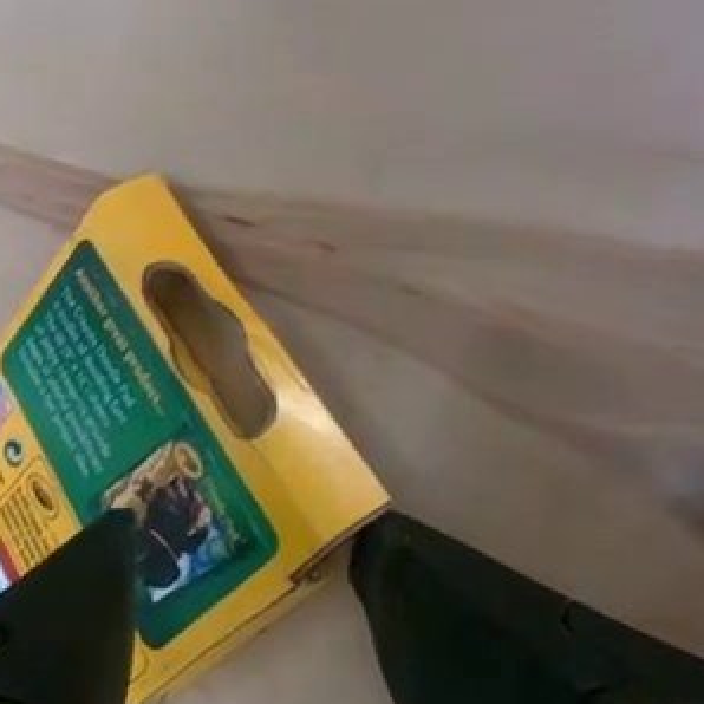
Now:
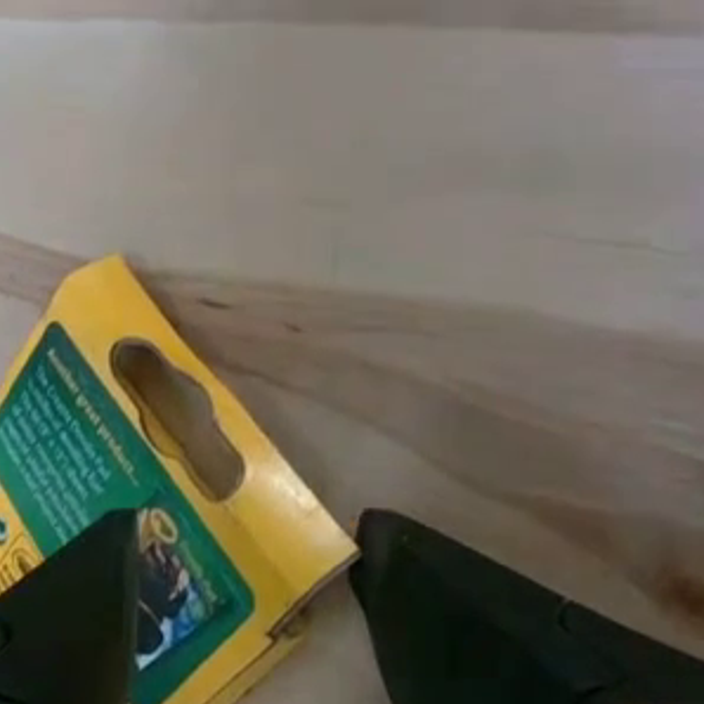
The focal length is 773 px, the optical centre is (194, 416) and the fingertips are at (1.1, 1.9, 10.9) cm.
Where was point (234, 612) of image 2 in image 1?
[256, 552]
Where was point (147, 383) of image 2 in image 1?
[179, 310]
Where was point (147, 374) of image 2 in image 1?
[180, 300]
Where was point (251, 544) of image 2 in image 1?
[278, 486]
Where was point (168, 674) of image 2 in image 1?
[182, 609]
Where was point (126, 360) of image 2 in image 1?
[159, 284]
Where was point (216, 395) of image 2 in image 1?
[250, 327]
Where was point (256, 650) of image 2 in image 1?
[276, 593]
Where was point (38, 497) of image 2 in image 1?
[58, 420]
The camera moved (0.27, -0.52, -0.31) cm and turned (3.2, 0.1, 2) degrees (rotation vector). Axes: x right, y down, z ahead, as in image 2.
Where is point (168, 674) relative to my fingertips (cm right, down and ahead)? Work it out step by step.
In image 1: (182, 609)
Lens distortion: small
Without the rotation = (182, 609) rotated by (-3.2, -0.1, -2) degrees = (188, 656)
Parallax in x = 188 − 168 = 20 px
Pixels from centre = 188 − 194 = -6 px
Depth = (focal length × move right − pixels from centre × move ahead) / parallax = (773 × 0.27 − (-6) × (-0.31)) / 20 = (208.71 − 1.86) / 20 = 206.85 / 20 = 10.3 cm
Right of the camera = (x − centre x) × depth / focal length = (168 − 194) × 10.3 / 773 = -0.3 cm
Down from the camera = (y − centre y) × depth / focal length = (674 − 416) × 10.3 / 773 = 3.4 cm
Offset = (right, down, depth) − fingertips = (-0.3, 3.4, 10.3) − (1.1, 1.9, 10.9) = (-1.4, 1.5, -0.6) cm
Would closing now pinch that exact spot? maybe
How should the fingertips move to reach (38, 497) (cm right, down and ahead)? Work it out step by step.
In image 1: (58, 420)
Lens distortion: small
Without the rotation = (58, 420) rotated by (-3.2, -0.1, -2) degrees = (57, 468)
Parallax in y = 468 − 497 = -29 px
Pixels from centre = 468 − 416 = 52 px
Depth = (focal length × move down − pixels from centre × move ahead) / parallax = (773 × (-0.52) − 52 × (-0.31)) / (-29) = (-401.96 − (-16.12)) / (-29) = -385.84 / (-29) = 13.3 cm
Right of the camera = (x − centre x) × depth / focal length = (38 − 194) × 13.3 / 773 = -2.7 cm
Down from the camera = (y − centre y) × depth / focal length = (497 − 416) × 13.3 / 773 = 1.4 cm
Offset = (right, down, depth) − fingertips = (-2.7, 1.4, 13.3) − (1.1, 1.9, 10.9) = (-3.8, -0.5, 2.4) cm
Would closing now pinch that exact spot? no
